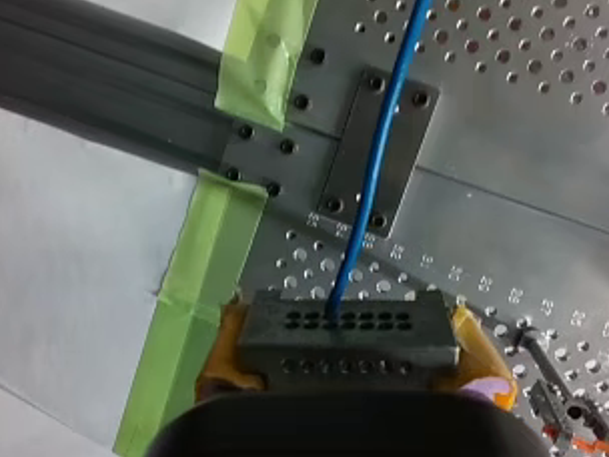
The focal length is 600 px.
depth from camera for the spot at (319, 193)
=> That's 40.1 cm.
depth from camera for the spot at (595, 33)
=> That's 35.8 cm.
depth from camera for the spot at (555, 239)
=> That's 37.1 cm.
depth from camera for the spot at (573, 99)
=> That's 36.6 cm.
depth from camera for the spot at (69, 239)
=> That's 44.5 cm.
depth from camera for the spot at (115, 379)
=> That's 44.2 cm.
